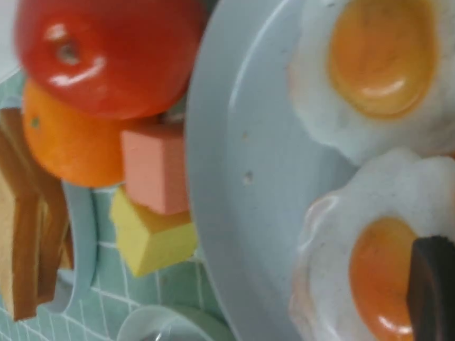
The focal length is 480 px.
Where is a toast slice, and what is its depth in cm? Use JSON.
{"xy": [7, 205], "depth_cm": 34.2}
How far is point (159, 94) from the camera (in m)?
0.203
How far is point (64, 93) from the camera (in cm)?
19.2
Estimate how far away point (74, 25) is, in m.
0.171
